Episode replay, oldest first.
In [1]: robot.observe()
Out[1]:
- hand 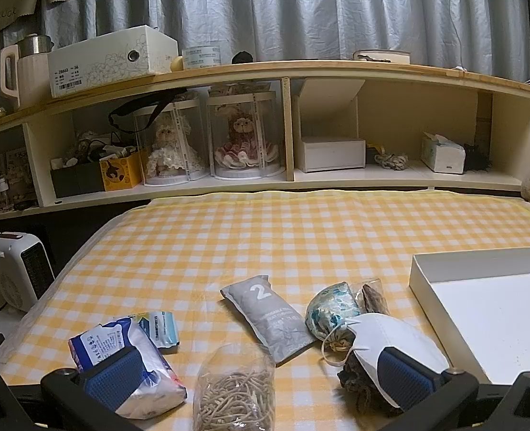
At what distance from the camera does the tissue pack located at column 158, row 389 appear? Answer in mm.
~300 millimeters
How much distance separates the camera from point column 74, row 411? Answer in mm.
~66 millimeters
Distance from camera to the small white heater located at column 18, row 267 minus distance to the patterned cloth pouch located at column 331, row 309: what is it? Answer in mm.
~337 millimeters
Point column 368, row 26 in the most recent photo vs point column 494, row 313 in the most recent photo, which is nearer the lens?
point column 494, row 313 in the most recent photo
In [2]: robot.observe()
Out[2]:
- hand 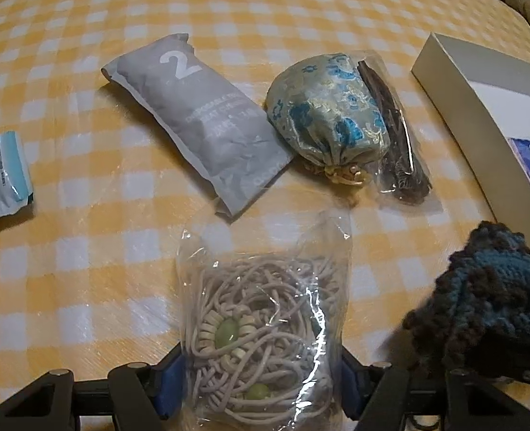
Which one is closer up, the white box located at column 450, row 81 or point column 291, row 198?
point column 291, row 198
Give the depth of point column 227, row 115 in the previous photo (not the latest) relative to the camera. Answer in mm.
~949 millimeters
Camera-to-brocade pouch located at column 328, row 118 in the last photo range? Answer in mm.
~207 millimeters
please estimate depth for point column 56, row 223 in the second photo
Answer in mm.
~183 millimeters
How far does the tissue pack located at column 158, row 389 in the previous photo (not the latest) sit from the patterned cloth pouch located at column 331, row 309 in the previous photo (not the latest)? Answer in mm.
~219 millimeters
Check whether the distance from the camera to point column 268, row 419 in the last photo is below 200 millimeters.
yes
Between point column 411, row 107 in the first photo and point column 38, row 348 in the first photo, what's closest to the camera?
point column 38, row 348 in the first photo
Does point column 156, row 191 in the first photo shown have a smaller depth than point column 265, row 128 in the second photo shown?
no
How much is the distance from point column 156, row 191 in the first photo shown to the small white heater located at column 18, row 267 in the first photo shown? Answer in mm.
~422 millimeters
